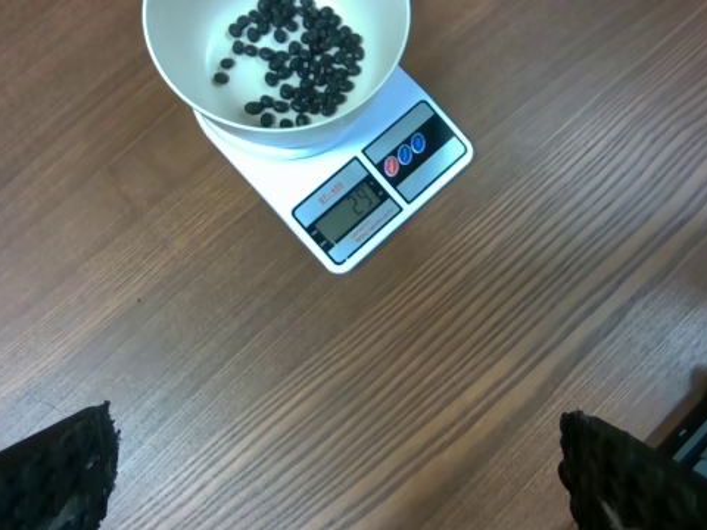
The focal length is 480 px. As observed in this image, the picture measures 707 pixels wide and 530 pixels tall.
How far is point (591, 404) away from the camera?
0.371 m

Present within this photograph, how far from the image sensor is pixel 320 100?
35.2 cm

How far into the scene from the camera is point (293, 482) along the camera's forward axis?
1.149 feet

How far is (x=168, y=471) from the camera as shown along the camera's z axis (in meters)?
0.347

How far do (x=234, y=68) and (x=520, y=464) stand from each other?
0.369 metres

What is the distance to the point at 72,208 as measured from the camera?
0.375 metres

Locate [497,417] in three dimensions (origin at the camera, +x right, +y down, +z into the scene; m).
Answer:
(0.110, 0.117, 0.365)

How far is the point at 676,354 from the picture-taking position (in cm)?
38.0

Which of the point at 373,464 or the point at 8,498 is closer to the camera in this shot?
the point at 8,498

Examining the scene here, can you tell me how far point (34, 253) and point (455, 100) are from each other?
1.189 feet

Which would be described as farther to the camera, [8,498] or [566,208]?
[566,208]

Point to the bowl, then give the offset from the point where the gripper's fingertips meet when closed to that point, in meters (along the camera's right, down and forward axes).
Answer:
[184, 74], offset (-0.113, -0.163, 0.227)

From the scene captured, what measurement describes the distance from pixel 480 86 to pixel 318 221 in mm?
187

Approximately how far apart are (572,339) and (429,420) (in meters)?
0.130

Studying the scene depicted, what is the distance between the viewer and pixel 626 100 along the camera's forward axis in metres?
0.413

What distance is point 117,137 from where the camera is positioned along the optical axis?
0.386 metres

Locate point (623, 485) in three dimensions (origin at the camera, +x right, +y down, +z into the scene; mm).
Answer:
(45, 37, 79)

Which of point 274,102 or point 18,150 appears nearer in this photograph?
point 274,102
